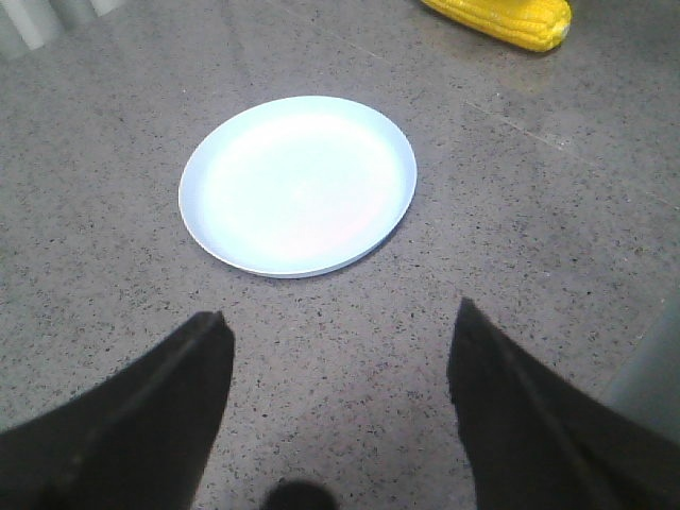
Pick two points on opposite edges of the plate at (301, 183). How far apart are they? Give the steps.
Actual size ≈ 18.2 cm
Opposite edges: (185, 224), (411, 149)
Size in the image = √((411 - 185)² + (224 - 149)²) = 238 px
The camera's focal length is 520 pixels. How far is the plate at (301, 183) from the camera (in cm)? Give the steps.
Distance from the camera = focal length · actual size / size in the image = 520 · 18.2 / 238 = 39.8 cm
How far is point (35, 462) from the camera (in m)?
0.065
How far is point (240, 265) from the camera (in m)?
0.364
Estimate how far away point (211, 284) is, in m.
0.371
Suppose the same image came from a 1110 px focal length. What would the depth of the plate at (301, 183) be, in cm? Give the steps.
Distance from the camera = focal length · actual size / size in the image = 1110 · 18.2 / 238 = 84.9 cm
